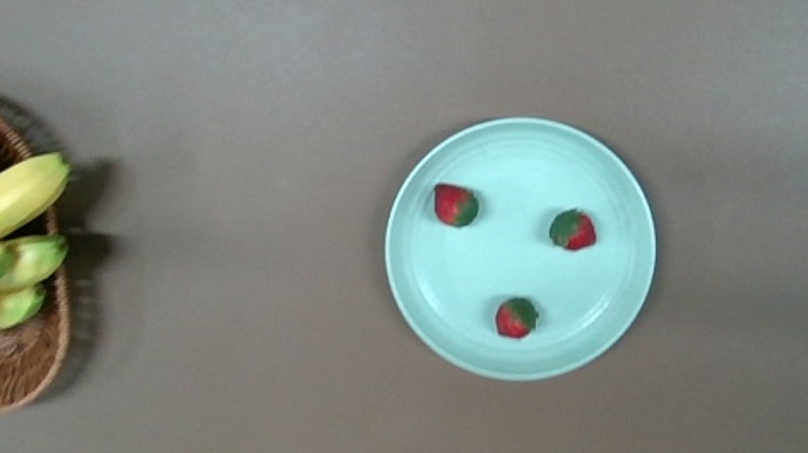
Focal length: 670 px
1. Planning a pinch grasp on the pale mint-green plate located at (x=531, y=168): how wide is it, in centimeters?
20.0 centimeters
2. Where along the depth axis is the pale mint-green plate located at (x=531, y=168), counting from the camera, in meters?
0.501 meters
